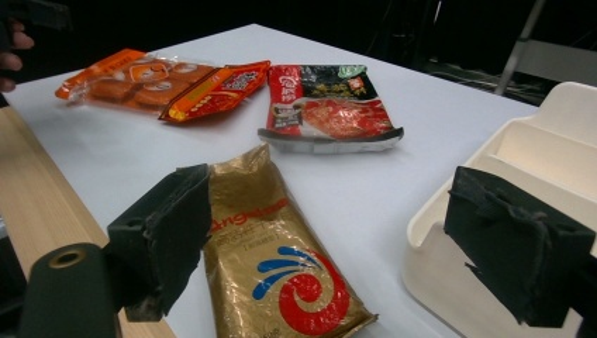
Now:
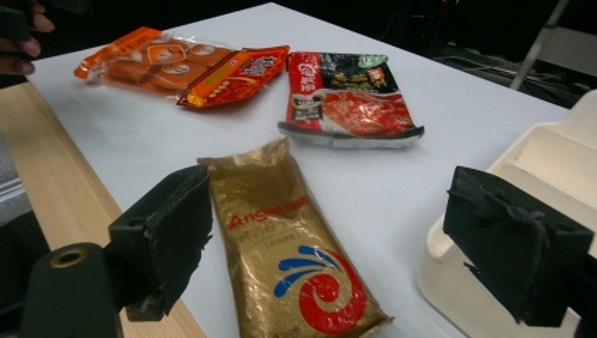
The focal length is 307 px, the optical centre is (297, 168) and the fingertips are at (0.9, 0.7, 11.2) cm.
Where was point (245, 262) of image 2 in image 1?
[223, 266]
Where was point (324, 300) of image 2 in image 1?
[305, 301]
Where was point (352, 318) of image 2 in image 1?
[335, 318]
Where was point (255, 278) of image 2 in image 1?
[233, 281]
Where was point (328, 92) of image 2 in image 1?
[308, 100]
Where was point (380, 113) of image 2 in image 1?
[360, 117]
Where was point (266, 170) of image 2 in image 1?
[247, 176]
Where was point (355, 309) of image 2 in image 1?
[338, 308]
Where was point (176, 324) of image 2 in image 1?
[148, 331]
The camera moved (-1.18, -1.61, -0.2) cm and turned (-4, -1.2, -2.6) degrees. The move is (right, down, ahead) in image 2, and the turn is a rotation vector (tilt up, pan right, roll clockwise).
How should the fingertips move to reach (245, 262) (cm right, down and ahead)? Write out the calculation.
Match in image 1: (223, 266)
Lens distortion: small
Without the rotation = (223, 266) rotated by (4, 1.2, 2.6) degrees = (227, 239)
Disparity in y = 239 − 262 = -23 px
Pixels from centre = 239 − 168 = 71 px
Depth = (focal length × move down − pixels from centre × move ahead) / disparity = (307 × (-1.61) − 71 × (-0.2)) / (-23) = (-494.27 − (-14.2)) / (-23) = -480.07 / (-23) = 20.9 cm
Right of the camera = (x − centre x) × depth / focal length = (245 − 297) × 20.9 / 307 = -3.5 cm
Down from the camera = (y − centre y) × depth / focal length = (262 − 168) × 20.9 / 307 = 6.4 cm
From the fingertips = (right, down, depth) − fingertips = (-3.5, 6.4, 20.9) − (0.9, 0.7, 11.2) = (-4.4, 5.7, 9.7) cm
Between the fingers? no
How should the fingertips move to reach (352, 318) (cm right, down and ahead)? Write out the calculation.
Match in image 1: (335, 318)
Lens distortion: small
Without the rotation = (335, 318) rotated by (4, 1.2, 2.6) degrees = (334, 294)
Disparity in y = 294 − 318 = -24 px
Pixels from centre = 294 − 168 = 126 px
Depth = (focal length × move down − pixels from centre × move ahead) / disparity = (307 × (-1.61) − 126 × (-0.2)) / (-24) = (-494.27 − (-25.2)) / (-24) = -469.07 / (-24) = 19.5 cm
Right of the camera = (x − centre x) × depth / focal length = (352 − 297) × 19.5 / 307 = 3.5 cm
Down from the camera = (y − centre y) × depth / focal length = (318 − 168) × 19.5 / 307 = 9.5 cm
From the fingertips = (right, down, depth) − fingertips = (3.5, 9.5, 19.5) − (0.9, 0.7, 11.2) = (2.6, 8.8, 8.3) cm
Between the fingers? no
